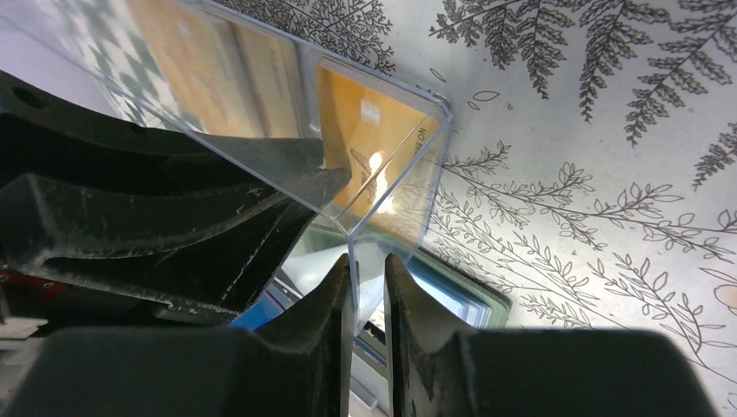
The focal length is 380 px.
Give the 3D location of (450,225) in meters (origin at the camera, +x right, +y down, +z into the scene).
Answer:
(0.037, 0.006, 0.176)

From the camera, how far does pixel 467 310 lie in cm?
19.8

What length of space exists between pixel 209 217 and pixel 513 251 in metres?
0.12

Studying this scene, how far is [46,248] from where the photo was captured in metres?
0.08

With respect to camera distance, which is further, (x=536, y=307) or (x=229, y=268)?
(x=536, y=307)

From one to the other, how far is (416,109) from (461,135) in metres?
0.02

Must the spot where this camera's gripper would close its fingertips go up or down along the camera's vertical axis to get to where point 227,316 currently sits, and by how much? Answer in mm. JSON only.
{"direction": "down", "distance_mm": 24}

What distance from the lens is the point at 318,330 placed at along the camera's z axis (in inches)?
2.90

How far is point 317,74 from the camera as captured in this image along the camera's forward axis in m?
0.15

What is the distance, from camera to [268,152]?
0.519 feet

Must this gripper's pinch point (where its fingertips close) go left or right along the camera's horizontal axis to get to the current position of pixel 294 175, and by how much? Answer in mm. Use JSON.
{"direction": "left", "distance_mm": 31}

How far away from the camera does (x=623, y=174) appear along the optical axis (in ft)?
0.34

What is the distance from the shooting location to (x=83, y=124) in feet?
0.36

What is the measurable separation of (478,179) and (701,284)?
75 millimetres

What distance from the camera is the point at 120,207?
99 millimetres

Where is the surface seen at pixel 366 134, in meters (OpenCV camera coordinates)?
(-0.002, -0.031, 0.151)

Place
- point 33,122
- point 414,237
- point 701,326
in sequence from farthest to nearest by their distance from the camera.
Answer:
point 414,237, point 701,326, point 33,122

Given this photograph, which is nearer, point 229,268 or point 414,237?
point 229,268

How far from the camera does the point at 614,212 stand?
11.4cm

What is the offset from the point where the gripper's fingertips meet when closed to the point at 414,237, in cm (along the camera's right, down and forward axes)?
(2.3, -0.5, 4.6)

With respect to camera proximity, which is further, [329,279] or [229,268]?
[229,268]

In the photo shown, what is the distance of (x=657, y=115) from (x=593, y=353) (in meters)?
0.08

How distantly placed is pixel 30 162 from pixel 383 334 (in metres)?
0.33

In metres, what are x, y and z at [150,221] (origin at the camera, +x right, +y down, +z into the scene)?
(-0.061, 0.003, 0.104)

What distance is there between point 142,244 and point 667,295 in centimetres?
15.8

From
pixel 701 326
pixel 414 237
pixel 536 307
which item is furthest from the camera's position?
pixel 414 237

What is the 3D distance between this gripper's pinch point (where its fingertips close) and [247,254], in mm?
49
